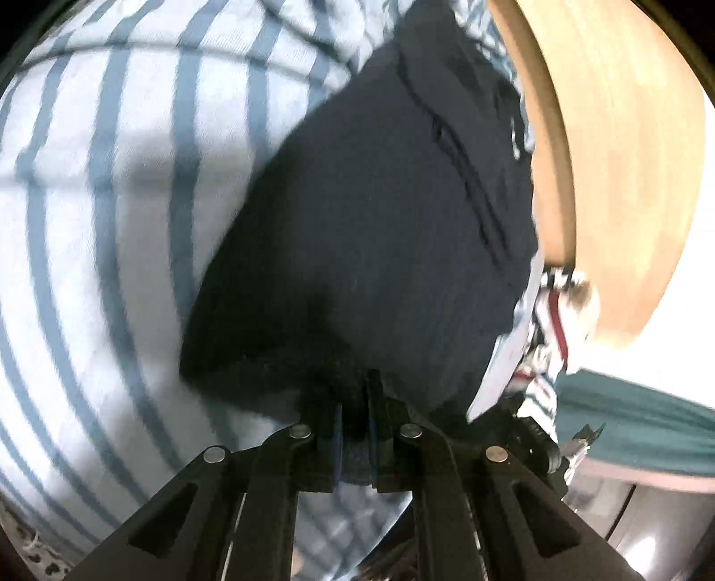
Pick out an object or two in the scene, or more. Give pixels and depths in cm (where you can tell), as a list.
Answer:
- blue-and-white striped cloth [111, 224]
- dark navy garment [366, 215]: 16.6 cm

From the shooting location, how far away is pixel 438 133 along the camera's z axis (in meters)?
0.185

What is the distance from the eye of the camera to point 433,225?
8.30 inches

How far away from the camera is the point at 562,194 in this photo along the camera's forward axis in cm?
41.6

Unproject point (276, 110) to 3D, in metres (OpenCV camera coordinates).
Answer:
(-0.042, -0.105, 0.118)

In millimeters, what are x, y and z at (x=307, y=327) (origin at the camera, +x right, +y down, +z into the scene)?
(-27, 13, 156)

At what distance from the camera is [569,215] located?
1.460 ft

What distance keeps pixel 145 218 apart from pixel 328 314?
0.379 ft

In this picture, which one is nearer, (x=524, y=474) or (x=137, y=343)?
(x=524, y=474)

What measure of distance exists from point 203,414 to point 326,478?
101 millimetres

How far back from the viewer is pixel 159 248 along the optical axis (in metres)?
0.102

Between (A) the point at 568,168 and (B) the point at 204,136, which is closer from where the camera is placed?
(B) the point at 204,136

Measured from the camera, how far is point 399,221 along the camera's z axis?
0.611 ft

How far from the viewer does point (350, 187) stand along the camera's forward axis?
0.153m

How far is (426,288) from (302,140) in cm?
15.0

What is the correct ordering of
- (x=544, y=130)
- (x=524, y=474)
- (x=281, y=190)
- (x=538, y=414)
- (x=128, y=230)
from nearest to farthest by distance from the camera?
(x=524, y=474)
(x=128, y=230)
(x=281, y=190)
(x=544, y=130)
(x=538, y=414)

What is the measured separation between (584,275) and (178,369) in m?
0.804

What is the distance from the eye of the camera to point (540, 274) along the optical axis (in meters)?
0.592
